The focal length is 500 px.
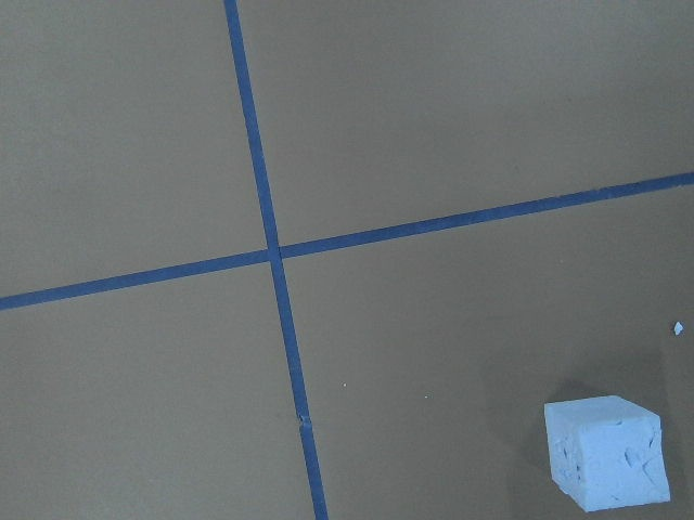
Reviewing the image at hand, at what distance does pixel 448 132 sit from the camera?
42.0cm

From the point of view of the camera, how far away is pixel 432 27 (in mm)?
423

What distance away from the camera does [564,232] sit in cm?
41.6

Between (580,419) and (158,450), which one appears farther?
(158,450)

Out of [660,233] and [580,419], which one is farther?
[660,233]

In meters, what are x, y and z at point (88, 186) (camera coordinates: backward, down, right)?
(-0.418, -0.063, -0.215)

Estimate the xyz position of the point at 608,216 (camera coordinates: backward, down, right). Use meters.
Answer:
(-0.417, -0.039, 0.216)

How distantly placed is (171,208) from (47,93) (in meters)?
0.14

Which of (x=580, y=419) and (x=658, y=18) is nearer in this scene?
(x=580, y=419)

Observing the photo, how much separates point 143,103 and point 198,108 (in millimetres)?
47

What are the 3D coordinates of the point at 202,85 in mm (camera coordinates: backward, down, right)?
(-421, -149, -121)

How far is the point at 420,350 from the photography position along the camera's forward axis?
0.41 metres

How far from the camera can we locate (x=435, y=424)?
0.41m

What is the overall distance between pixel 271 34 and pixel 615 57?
0.29 meters

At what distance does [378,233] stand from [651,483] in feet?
0.86

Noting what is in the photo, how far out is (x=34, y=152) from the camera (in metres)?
0.42

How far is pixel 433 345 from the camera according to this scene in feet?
1.36

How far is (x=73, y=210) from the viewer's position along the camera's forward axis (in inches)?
16.43

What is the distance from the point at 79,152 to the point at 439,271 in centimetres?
31.5

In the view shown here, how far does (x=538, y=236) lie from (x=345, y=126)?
7.25 inches

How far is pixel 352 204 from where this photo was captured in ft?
1.37
